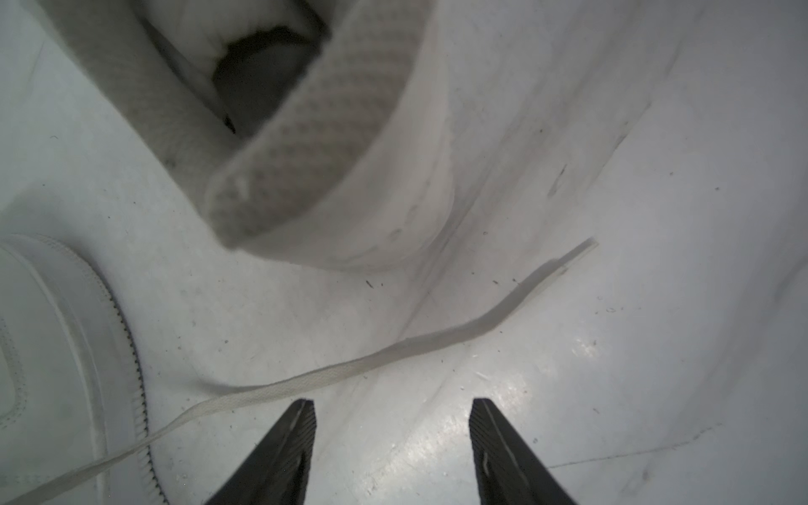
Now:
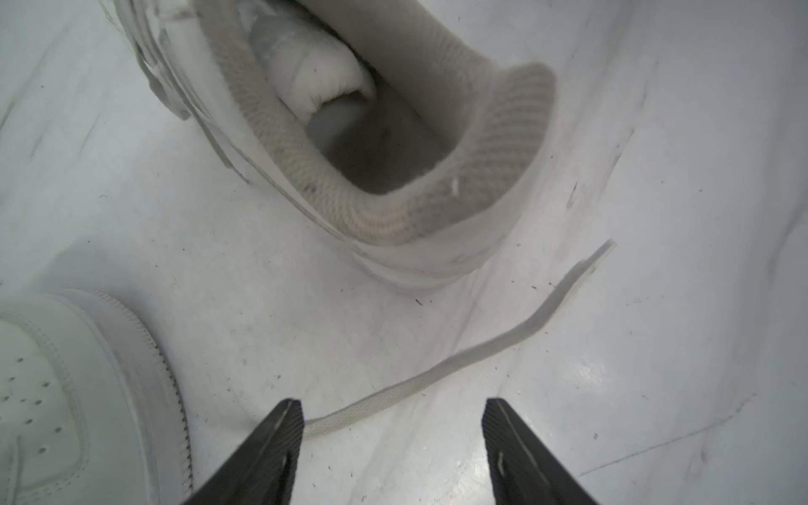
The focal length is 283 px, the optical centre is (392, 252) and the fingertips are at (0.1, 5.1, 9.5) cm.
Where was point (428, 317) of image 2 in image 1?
[378, 300]
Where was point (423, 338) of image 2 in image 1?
[371, 322]
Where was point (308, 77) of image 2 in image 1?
[200, 9]
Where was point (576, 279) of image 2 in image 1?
[543, 279]
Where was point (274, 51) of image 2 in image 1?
out of view
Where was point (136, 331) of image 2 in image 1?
[88, 282]
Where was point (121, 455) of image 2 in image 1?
[62, 404]
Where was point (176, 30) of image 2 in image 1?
out of view
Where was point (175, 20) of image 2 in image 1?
out of view
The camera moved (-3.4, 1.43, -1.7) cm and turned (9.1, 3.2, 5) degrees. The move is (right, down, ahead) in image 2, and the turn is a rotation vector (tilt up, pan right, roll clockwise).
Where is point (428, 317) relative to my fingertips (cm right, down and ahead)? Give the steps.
In image 1: (378, 300)
Lens distortion: small
Corrected for the turn = (378, 300) rotated by (-9.1, -3.2, -5) degrees = (368, 350)
Disparity in x = 368 - 428 = -60 px
Pixels from centre = 368 - 392 = -24 px
Depth = (focal length × move right - pixels from centre × move ahead) / disparity = (283 × (-3.4) - (-24) × (-1.7)) / (-60) = (-962.2 - 40.8) / (-60) = -1003 / (-60) = 16.7 cm
Right of the camera ≈ 2.2 cm
Down from the camera ≈ 3.6 cm
From the fingertips = (right, down, depth) - fingertips = (2.2, 3.6, 16.7) - (0.1, 5.1, 9.5) = (2.1, -1.5, 7.2) cm
Between the fingers? no
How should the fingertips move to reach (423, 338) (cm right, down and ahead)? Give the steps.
In image 1: (371, 322)
Lens distortion: small
Corrected for the turn = (371, 322) rotated by (-9.1, -3.2, -5) degrees = (362, 375)
Disparity in x = 362 - 423 = -61 px
Pixels from centre = 362 - 392 = -30 px
Depth = (focal length × move right - pixels from centre × move ahead) / disparity = (283 × (-3.4) - (-30) × (-1.7)) / (-61) = (-962.2 - 51) / (-61) = -1013.2 / (-61) = 16.6 cm
Right of the camera ≈ 1.9 cm
Down from the camera ≈ 4.7 cm
From the fingertips = (right, down, depth) - fingertips = (1.9, 4.7, 16.6) - (0.1, 5.1, 9.5) = (1.8, -0.4, 7.1) cm
Between the fingers? no
